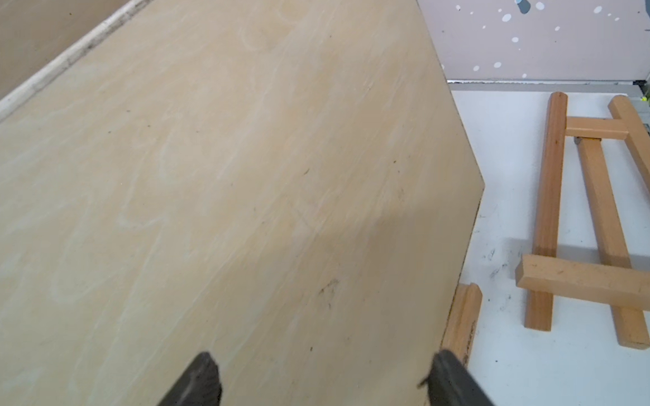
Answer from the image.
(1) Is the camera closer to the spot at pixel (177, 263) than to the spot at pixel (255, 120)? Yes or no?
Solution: Yes.
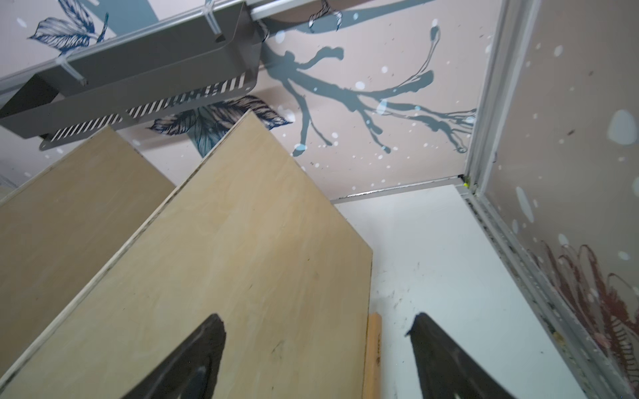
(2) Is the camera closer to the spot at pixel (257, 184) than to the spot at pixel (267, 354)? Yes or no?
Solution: No.
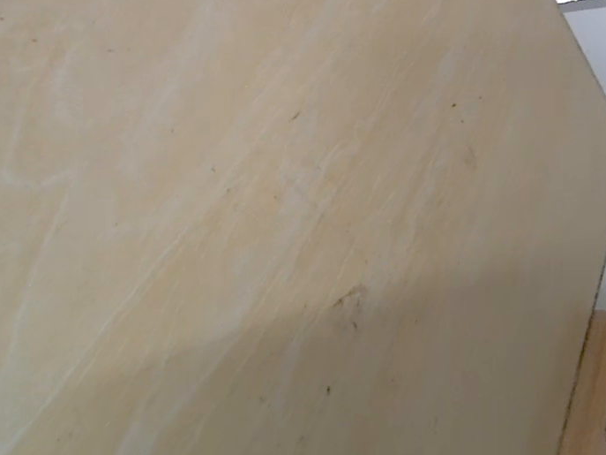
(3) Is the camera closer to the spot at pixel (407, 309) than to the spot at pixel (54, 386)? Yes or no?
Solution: No.
